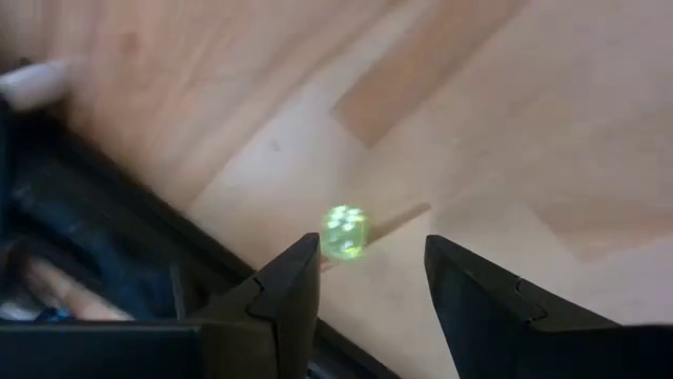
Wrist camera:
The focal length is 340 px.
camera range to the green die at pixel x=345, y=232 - 0.116 m
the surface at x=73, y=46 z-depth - 0.108 m
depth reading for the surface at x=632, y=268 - 0.102 m
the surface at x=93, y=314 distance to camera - 0.227 m
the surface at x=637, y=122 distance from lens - 0.078 m
